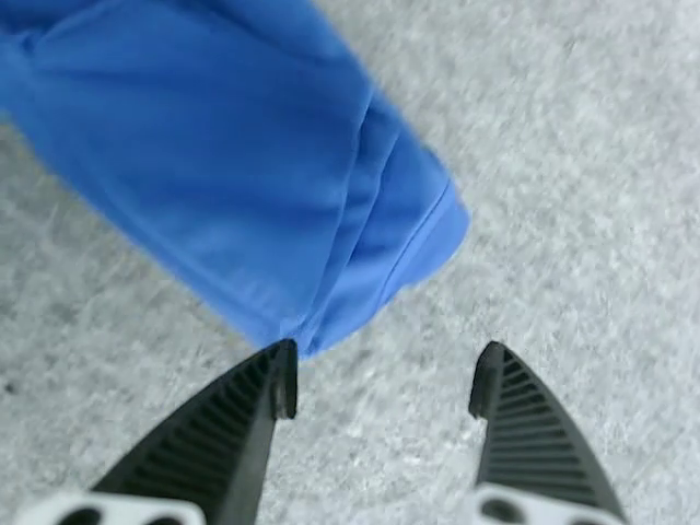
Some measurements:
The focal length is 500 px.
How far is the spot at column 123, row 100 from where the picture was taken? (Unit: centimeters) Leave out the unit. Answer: 18.2
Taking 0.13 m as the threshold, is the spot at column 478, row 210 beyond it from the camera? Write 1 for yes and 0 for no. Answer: 1
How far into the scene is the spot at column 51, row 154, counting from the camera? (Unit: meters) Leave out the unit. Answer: 0.185
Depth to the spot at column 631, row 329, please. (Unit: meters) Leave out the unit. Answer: 0.280
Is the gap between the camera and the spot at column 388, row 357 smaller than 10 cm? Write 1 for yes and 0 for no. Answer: 0
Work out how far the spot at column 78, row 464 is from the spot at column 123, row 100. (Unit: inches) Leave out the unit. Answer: 5.5
